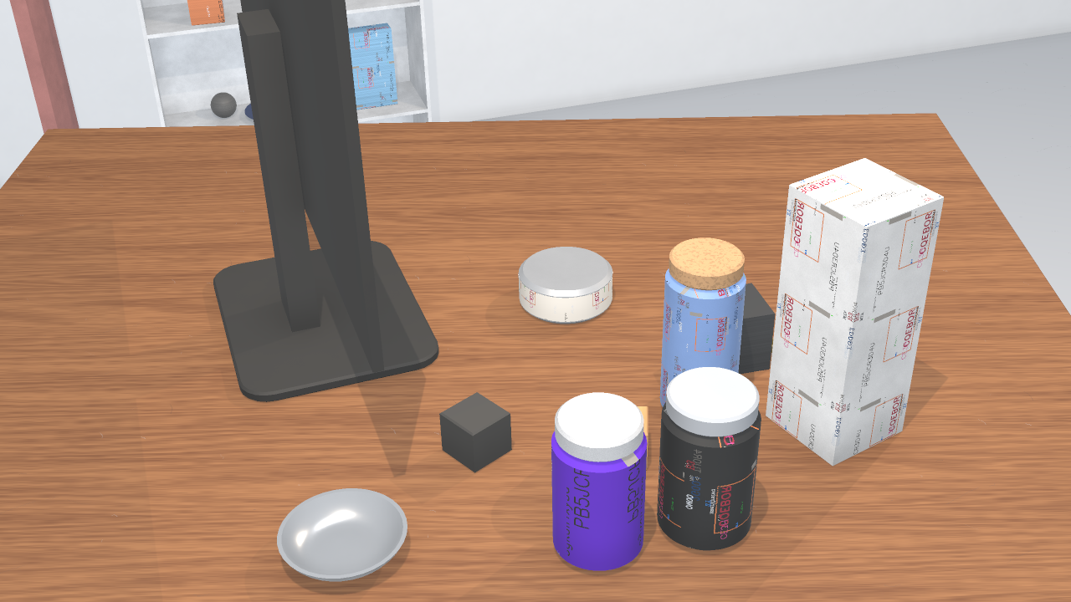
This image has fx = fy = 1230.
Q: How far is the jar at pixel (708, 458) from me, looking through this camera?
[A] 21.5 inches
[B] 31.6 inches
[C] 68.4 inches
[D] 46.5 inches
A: [B]
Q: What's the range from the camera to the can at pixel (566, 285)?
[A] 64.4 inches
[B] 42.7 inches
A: [B]
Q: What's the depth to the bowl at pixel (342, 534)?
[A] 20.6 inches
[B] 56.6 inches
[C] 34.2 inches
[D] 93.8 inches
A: [C]
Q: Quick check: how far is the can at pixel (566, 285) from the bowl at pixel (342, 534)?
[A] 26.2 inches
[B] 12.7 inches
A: [B]
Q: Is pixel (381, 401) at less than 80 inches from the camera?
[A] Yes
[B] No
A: [A]
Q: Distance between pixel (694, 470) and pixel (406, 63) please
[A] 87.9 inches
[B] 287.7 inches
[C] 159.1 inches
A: [A]
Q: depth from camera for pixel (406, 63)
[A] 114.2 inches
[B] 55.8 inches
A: [A]
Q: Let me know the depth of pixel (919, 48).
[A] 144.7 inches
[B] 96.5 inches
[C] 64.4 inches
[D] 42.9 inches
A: [A]
